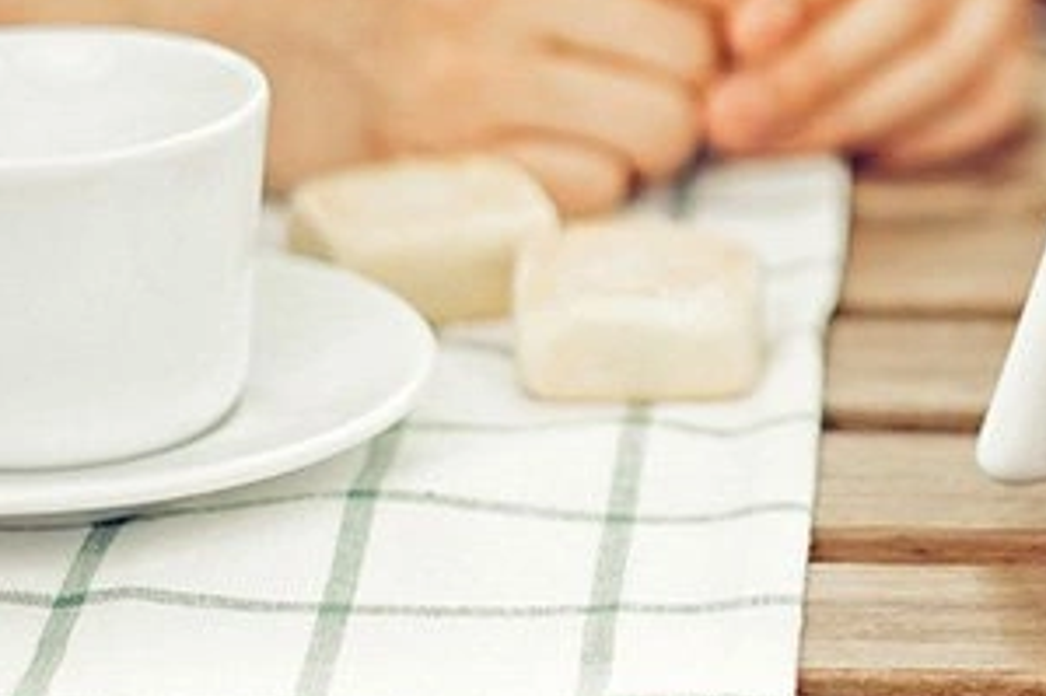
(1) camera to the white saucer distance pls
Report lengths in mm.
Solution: 820
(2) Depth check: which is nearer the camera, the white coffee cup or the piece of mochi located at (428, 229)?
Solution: white coffee cup
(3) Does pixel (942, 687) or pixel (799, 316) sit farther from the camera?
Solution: pixel (799, 316)
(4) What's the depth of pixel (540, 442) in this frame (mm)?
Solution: 850
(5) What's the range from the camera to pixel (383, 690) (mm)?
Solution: 757
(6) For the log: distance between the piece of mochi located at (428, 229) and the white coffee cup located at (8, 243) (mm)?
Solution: 138
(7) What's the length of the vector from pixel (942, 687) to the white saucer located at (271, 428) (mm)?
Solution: 136
